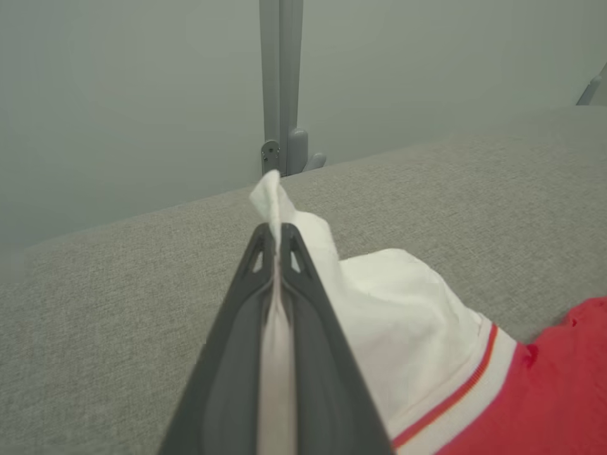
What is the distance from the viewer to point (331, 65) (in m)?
0.528

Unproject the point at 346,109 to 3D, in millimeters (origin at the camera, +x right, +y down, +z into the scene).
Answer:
(83, -230, 602)

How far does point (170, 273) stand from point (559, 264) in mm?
242

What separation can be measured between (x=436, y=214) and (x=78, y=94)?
0.446m

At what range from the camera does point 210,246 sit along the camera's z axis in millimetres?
204

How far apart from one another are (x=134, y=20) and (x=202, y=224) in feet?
1.032

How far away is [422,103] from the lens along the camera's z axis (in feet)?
2.252

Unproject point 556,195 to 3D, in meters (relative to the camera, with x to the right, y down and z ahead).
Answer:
(0.201, -0.026, 0.263)

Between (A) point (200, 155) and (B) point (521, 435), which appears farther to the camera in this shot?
(A) point (200, 155)

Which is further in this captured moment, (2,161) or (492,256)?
(2,161)

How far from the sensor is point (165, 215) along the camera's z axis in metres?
0.235

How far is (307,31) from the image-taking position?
0.470 m

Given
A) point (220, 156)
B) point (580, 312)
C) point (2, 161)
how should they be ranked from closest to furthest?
point (580, 312), point (2, 161), point (220, 156)

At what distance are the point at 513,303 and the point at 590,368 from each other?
0.137 ft

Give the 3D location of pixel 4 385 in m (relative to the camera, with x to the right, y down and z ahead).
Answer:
(-0.143, 0.077, 0.128)

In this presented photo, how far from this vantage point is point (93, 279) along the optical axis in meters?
0.178

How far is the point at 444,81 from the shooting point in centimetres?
67.3

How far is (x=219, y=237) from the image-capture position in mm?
212

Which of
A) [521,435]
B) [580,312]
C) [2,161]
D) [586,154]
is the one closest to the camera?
[521,435]

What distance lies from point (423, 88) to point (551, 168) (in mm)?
434

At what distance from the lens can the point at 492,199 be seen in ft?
0.830

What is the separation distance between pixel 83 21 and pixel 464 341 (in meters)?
0.479

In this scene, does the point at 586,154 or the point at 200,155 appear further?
the point at 200,155
